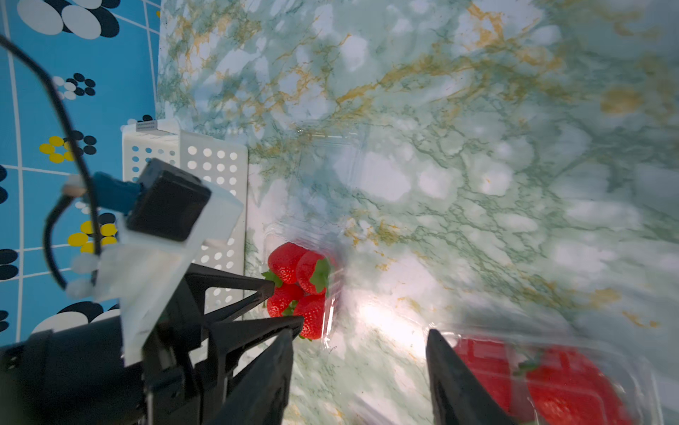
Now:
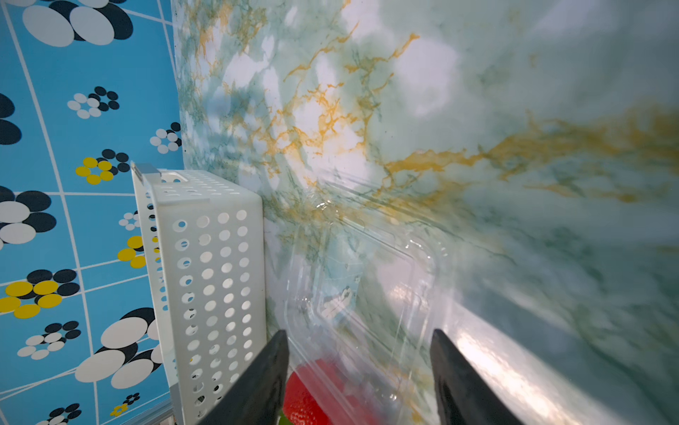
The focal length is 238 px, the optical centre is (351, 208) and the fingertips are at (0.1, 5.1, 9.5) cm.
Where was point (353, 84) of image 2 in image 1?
[318, 60]
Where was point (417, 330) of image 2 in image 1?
[354, 185]
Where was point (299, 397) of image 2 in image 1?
[281, 254]
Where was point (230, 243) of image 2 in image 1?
[224, 174]
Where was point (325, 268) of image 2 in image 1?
[299, 178]
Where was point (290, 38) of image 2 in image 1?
[278, 38]
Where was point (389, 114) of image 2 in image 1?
[338, 72]
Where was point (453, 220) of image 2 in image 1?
[368, 116]
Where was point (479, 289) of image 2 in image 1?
[380, 146]
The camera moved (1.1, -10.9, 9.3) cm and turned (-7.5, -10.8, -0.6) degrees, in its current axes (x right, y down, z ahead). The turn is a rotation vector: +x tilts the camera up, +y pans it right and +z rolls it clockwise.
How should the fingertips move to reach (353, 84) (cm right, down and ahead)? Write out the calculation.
Match in image 1: (318, 60)
Lens distortion: small, but non-square pixels can throw off triangulation
Depth: about 13.4 cm
Right of the camera: about 0.0 cm
Down from the camera: about -6.5 cm
Offset = (right, down, depth) - fingertips = (0.0, -6.5, 13.4) - (0.1, 5.1, 9.5) = (-0.1, -11.6, 3.9) cm
Between the fingers? no
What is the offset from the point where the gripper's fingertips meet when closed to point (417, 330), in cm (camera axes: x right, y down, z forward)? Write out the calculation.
Match in image 1: (354, 185)
Lens distortion: small
Without the rotation = (354, 185) rotated by (7.5, 10.8, 0.6) degrees = (401, 152)
Parallax in y = 152 - 330 = -178 px
Pixels from centre = 152 - 208 = -56 px
Depth = (focal length * move down - pixels from centre * move ahead) / parallax = (238 * (-10.9) - (-56) * 9.3) / (-178) = (-2594.2 - (-520.8)) / (-178) = -2073.4 / (-178) = 11.6 cm
Right of the camera: about 3.2 cm
Down from the camera: about 5.6 cm
Offset = (right, down, depth) - fingertips = (3.2, 5.6, 11.6) - (0.1, 5.1, 9.5) = (3.1, 0.5, 2.1) cm
Between the fingers? no
